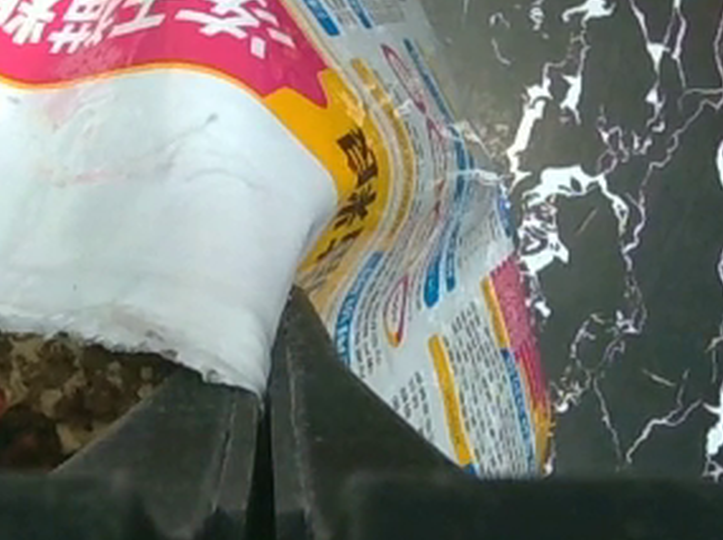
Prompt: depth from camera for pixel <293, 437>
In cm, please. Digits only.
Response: 9.1

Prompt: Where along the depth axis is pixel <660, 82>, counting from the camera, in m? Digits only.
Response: 0.451

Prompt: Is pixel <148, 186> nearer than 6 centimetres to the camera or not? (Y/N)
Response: N

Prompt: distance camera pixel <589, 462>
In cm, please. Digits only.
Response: 46.2

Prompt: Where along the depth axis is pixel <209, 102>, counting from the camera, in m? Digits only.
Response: 0.136

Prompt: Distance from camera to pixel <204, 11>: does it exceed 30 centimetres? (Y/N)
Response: N

